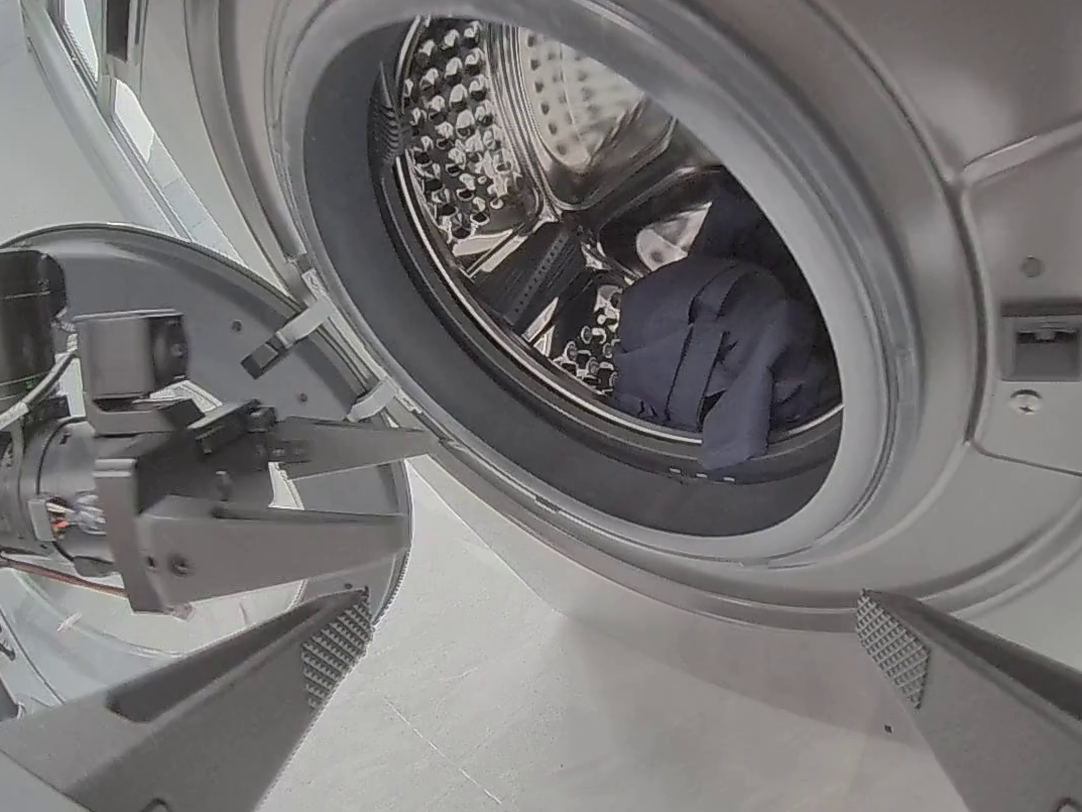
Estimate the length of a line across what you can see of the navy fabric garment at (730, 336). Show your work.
Physical size ≈ 13.1 cm
Edge pixels: (668, 426), (774, 275)
Size in pixels = √((774 − 668)² + (426 − 275)²) = 184 px
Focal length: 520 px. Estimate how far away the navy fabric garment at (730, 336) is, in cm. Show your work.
Distance = focal length × physical size ÷ size in pixels = 520 × 13.1 ÷ 184 = 37.0 cm
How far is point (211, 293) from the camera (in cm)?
29.5
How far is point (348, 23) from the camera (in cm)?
15.2
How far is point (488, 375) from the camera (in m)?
0.382
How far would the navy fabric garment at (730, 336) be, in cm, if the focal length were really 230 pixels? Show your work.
Distance = focal length × physical size ÷ size in pixels = 230 × 13.1 ÷ 184 = 16.4 cm
